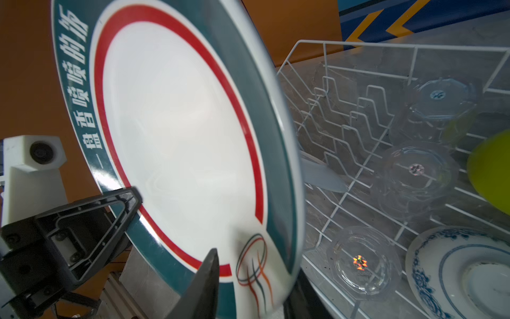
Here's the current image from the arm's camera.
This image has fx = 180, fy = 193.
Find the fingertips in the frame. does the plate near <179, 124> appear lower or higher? The plate near <179, 124> is higher in the frame.
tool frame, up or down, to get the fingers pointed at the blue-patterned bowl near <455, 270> Move down.
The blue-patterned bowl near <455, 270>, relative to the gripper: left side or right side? It's right for the blue-patterned bowl near <455, 270>.
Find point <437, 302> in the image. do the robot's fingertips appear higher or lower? The robot's fingertips are higher in the image.
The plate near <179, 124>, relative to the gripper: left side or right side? It's left for the plate near <179, 124>.
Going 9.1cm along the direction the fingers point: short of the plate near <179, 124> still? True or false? false
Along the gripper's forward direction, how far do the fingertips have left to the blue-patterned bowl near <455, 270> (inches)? 1.9in from the fingertips.
